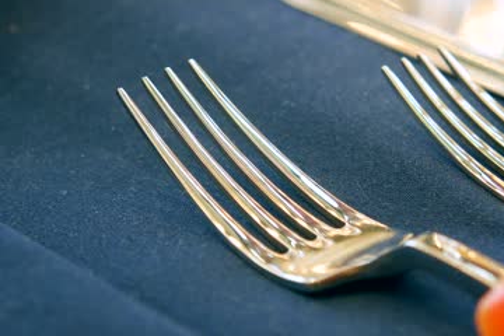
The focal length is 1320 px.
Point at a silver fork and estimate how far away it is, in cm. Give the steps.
Position in the image: (297, 251)
Edges: (118, 91), (490, 284)
Span in the image = √((490 − 118)² + (284 − 91)²) = 419 px
Physical span ≈ 9.3 cm
Depth = focal length × physical span ÷ span in the image = 1320 × 9.3 ÷ 419 = 29.3 cm
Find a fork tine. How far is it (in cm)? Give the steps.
Position in the image: (280, 157)
Edges: (189, 63), (347, 221)
Span in the image = √((347 − 189)² + (221 − 63)²) = 223 px
Physical span ≈ 5.3 cm
Depth = focal length × physical span ÷ span in the image = 1320 × 5.3 ÷ 223 = 31.4 cm
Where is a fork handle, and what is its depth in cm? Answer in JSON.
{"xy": [458, 258], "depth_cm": 27.2}
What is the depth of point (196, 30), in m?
0.40
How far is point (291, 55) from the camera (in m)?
0.39
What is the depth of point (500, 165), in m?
0.32
